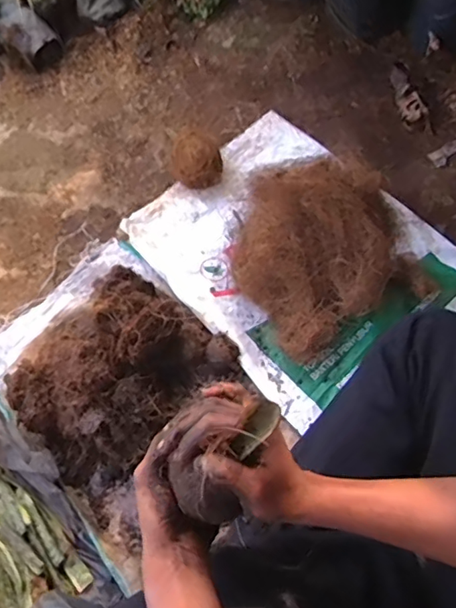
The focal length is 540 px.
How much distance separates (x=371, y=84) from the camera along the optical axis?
1.006 meters

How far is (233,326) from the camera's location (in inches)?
32.33

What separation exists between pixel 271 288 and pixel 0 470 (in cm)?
47.1

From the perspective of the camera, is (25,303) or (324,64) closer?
(25,303)

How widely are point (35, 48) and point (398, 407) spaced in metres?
0.979

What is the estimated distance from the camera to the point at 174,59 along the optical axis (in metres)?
1.098

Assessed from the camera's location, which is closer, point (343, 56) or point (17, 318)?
point (17, 318)

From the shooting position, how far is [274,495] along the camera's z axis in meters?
0.412

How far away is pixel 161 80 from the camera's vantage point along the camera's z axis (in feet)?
3.525

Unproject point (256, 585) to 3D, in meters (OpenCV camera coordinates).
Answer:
(0.026, 0.258, 0.494)

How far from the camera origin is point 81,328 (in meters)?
0.810

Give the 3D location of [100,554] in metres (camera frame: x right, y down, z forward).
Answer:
(-0.166, 0.326, 0.696)

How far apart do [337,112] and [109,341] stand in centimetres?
59.4

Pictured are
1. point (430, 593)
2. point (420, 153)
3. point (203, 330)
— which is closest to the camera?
point (430, 593)

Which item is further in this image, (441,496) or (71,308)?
(71,308)

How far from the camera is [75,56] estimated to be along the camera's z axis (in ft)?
3.674

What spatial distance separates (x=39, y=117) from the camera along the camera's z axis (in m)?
1.066

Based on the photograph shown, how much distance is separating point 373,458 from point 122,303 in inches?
16.75

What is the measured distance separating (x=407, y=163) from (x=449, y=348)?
0.502m

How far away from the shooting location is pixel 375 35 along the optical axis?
3.320 feet

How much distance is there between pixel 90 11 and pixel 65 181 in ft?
1.299

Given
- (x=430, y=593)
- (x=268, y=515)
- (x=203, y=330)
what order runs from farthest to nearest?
(x=203, y=330)
(x=430, y=593)
(x=268, y=515)

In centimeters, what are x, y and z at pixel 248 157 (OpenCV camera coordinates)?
(3.6, -26.2, 96.5)
